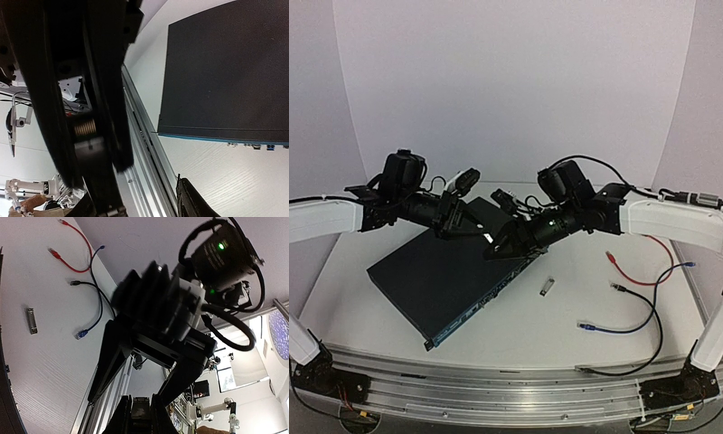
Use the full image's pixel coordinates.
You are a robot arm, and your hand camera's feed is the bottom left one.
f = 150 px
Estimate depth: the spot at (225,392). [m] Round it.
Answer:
3.9 m
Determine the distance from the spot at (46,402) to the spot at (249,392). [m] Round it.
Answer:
5.1 m
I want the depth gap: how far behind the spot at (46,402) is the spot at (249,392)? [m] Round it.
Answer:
3.2 m
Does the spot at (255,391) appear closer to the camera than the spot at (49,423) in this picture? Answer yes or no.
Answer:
no
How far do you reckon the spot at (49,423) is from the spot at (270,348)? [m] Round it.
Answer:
4.6 m
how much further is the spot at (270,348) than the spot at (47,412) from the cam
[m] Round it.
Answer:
2.8 m
